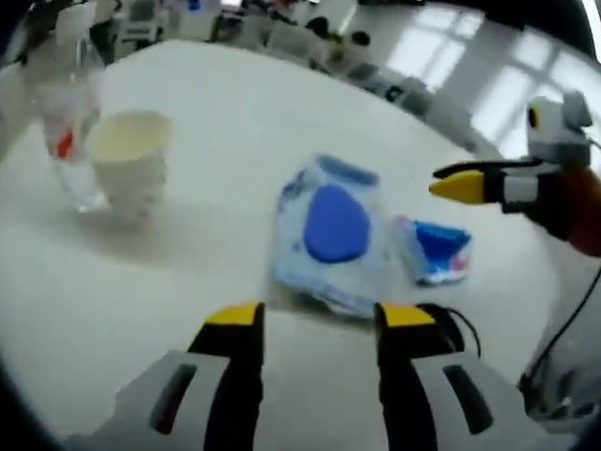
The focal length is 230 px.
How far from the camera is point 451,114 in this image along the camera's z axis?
1158 mm

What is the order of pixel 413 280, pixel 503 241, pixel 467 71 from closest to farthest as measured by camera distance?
pixel 413 280 → pixel 503 241 → pixel 467 71

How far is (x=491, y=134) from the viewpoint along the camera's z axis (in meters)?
1.641

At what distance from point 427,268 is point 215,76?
56.4 centimetres

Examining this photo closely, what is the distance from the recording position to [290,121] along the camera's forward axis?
0.382m

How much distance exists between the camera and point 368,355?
0.534ft

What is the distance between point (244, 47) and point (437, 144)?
8.299 ft

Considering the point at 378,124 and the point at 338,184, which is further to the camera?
the point at 378,124

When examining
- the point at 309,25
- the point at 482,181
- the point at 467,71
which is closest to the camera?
the point at 482,181

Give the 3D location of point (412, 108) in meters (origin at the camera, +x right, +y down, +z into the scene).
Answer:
(1.102, -1.158, 1.830)

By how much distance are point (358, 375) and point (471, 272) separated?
0.286m

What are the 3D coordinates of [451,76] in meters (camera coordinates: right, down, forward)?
(2.011, -2.006, 2.056)

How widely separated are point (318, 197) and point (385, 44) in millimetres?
5002

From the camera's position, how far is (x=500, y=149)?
1558 millimetres

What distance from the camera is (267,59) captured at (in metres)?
0.709

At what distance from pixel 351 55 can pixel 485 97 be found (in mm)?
1658

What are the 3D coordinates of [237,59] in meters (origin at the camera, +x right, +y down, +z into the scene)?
(-0.221, -0.535, 0.575)

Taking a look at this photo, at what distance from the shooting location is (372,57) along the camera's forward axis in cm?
362.8

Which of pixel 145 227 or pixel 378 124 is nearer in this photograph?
pixel 145 227

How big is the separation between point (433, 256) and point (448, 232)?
43 millimetres

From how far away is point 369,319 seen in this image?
0.187 meters

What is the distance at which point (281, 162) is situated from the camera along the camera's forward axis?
11.33 inches

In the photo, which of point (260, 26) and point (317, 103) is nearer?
point (317, 103)
